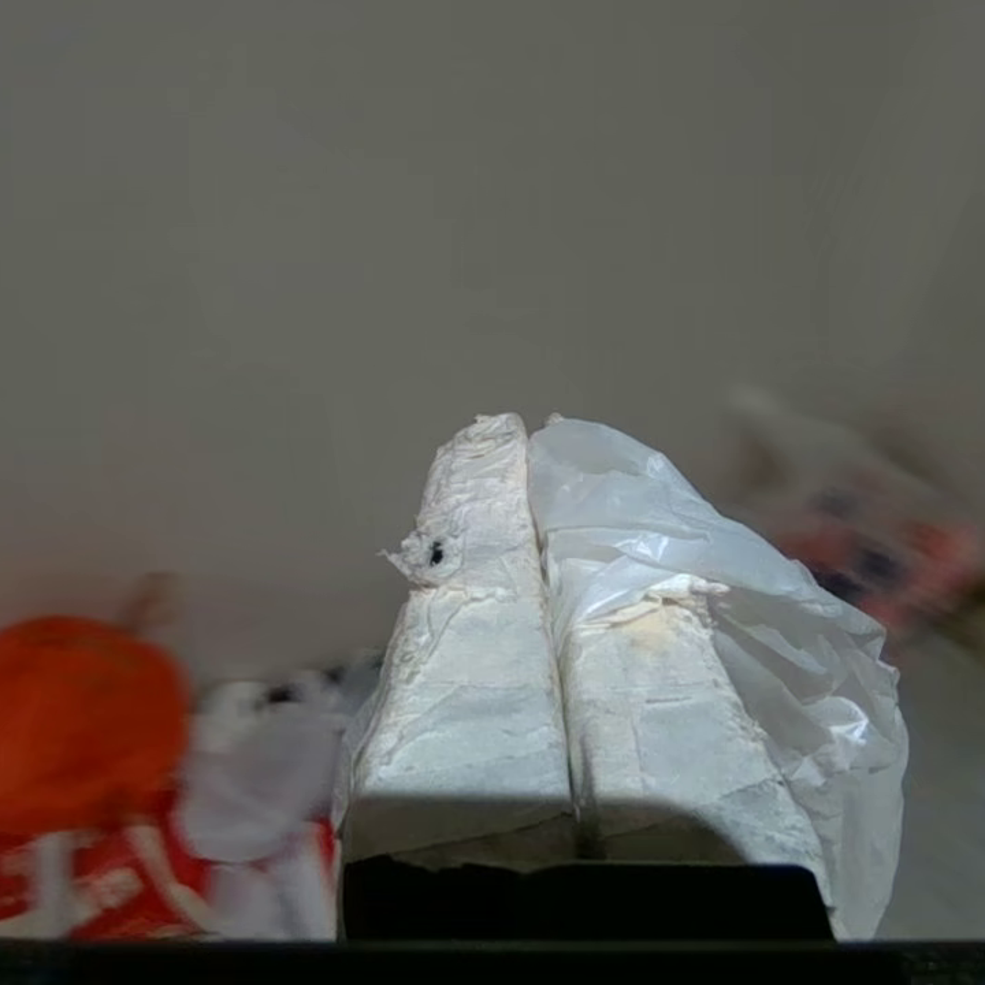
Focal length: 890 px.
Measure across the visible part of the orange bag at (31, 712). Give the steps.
True size ≈ 20.4 cm
Endpoints: (21, 622), (46, 831)
Size in the image = √((46 - 21)² + (831 - 622)²) = 210 px
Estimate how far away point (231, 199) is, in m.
0.808
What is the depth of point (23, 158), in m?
0.698
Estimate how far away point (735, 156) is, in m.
0.929
